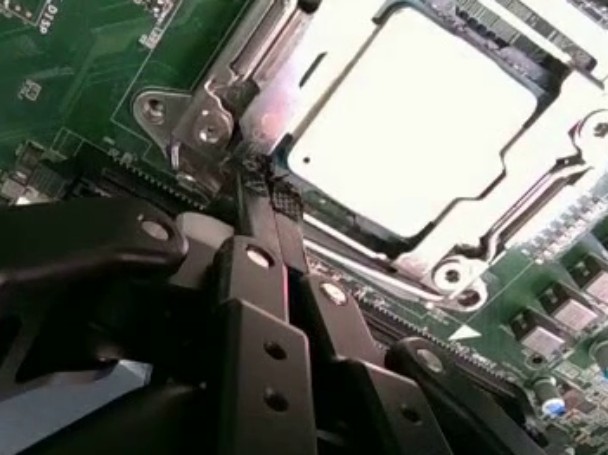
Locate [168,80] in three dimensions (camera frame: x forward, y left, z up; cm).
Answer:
(14.9, 3.0, 3.2)

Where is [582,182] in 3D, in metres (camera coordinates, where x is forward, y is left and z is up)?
(0.169, -0.064, 0.010)

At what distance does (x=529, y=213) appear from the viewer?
0.17m

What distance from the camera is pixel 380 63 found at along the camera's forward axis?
143 millimetres

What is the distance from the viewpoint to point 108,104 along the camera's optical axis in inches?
5.92

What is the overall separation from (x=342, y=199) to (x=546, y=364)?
0.278 ft

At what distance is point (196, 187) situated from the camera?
0.16m

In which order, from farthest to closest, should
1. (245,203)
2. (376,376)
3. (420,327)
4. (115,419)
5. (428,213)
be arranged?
(420,327), (428,213), (245,203), (376,376), (115,419)

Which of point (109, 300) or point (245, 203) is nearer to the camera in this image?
point (109, 300)

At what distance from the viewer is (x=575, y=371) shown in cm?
20.3

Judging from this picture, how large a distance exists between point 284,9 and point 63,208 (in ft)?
0.21

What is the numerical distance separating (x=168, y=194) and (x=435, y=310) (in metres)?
0.08

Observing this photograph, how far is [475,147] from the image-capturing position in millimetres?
156

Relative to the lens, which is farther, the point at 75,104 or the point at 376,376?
the point at 75,104

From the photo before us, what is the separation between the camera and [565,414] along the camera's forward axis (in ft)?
0.69

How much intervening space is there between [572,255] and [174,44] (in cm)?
11.1

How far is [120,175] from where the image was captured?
0.16 meters

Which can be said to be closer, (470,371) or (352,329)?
(352,329)

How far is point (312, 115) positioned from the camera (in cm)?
14.8

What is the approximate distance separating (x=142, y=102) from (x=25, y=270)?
2.89 inches

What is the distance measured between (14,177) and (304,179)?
6.9cm

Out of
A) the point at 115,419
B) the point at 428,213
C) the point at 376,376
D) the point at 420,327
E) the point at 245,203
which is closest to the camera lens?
the point at 115,419

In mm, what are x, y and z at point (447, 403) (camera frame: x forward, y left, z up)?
(112, -23, -28)
